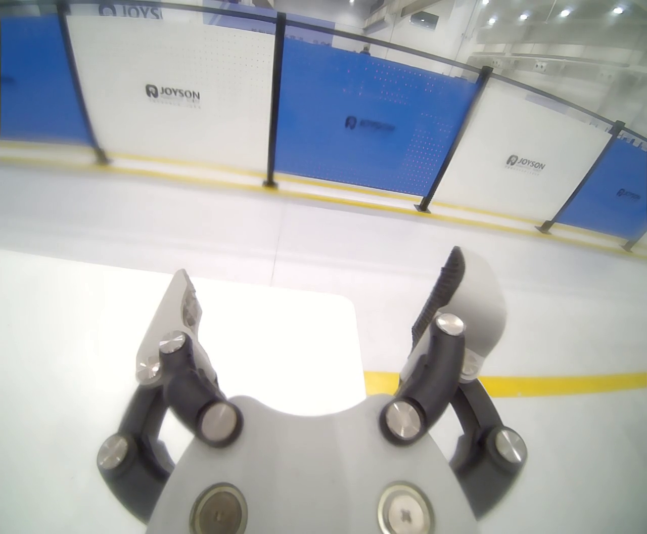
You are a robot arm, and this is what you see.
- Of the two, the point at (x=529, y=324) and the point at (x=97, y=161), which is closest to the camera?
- the point at (x=529, y=324)
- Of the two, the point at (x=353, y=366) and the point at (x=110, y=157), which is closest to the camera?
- the point at (x=353, y=366)
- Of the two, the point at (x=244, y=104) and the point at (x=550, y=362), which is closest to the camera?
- the point at (x=550, y=362)
